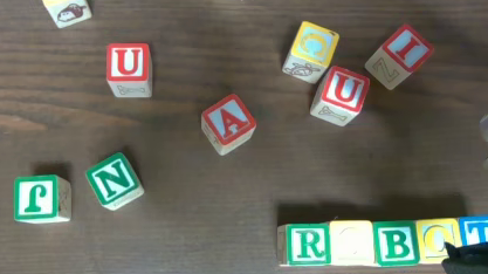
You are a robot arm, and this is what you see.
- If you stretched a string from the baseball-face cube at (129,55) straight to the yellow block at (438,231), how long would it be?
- ~10 in
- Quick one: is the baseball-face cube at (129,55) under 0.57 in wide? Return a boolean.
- false
